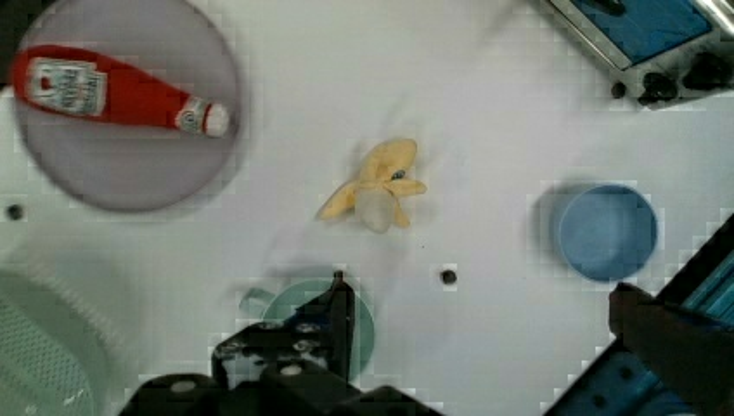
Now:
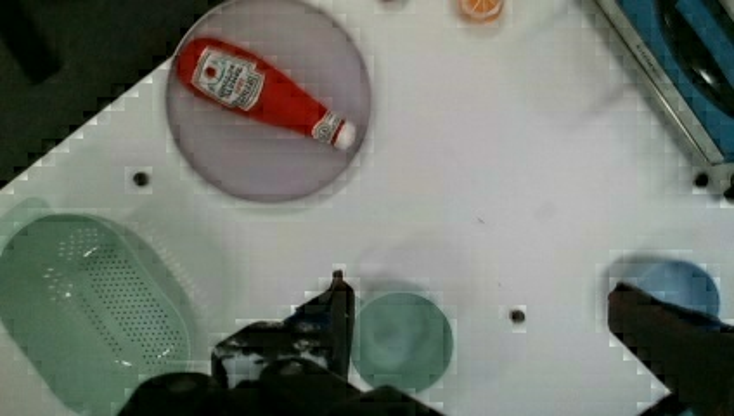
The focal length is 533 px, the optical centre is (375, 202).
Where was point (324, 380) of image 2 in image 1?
on the gripper
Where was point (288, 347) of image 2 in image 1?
on the gripper
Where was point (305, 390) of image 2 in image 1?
on the gripper
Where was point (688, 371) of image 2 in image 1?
on the gripper
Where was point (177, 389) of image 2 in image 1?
on the gripper
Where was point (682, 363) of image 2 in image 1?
on the gripper
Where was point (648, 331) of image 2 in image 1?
on the gripper
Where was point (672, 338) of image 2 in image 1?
on the gripper
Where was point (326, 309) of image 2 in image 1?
on the gripper
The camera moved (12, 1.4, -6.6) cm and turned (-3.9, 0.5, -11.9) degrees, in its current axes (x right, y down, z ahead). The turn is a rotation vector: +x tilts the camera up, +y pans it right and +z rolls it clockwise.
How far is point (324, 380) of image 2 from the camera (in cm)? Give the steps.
Match in image 1: it moves with the camera, so can't triangulate
Depth by eye ≈ 9.9 cm
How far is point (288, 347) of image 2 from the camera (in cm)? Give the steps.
Match in image 1: it moves with the camera, so can't triangulate
Depth by eye ≈ 11.4 cm
